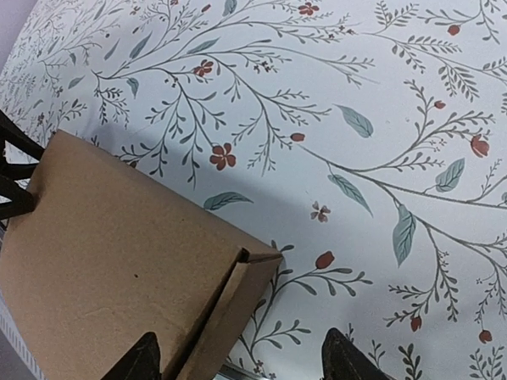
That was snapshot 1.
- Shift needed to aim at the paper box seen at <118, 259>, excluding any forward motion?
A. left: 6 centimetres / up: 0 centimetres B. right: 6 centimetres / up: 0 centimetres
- A.
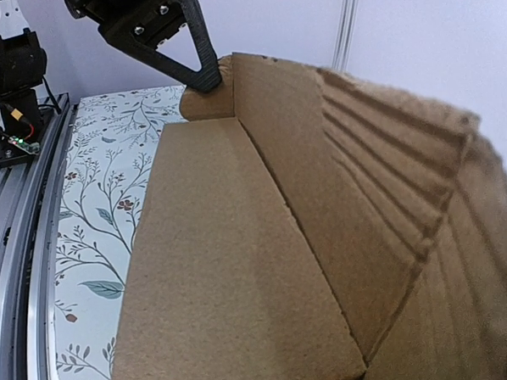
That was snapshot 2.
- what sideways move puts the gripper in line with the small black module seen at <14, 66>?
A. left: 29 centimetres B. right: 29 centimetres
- A.
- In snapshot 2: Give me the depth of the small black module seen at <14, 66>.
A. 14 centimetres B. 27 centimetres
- B.
